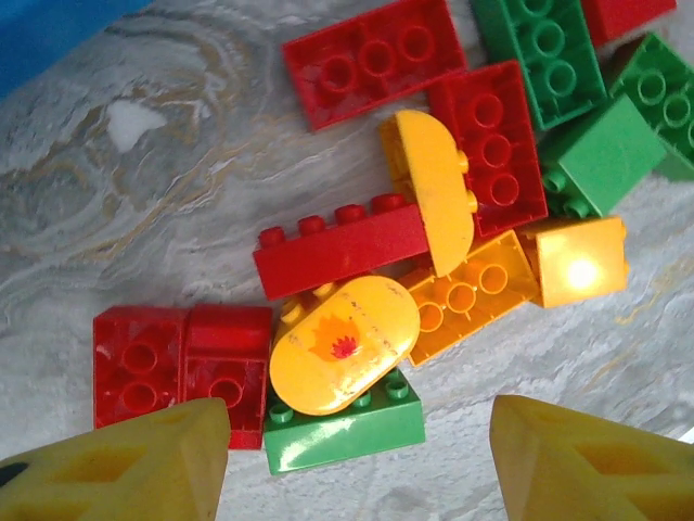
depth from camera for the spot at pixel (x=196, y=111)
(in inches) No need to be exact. Its depth is about 7 in.
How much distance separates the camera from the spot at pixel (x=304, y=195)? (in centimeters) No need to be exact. 18 cm from the camera.
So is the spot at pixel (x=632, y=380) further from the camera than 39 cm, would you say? No
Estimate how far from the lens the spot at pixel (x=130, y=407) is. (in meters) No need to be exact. The camera is 0.16 m from the spot at pixel (x=130, y=407).
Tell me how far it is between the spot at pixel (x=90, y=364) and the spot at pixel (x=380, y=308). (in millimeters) The distance is about 125 mm.
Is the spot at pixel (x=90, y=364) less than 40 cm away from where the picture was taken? Yes
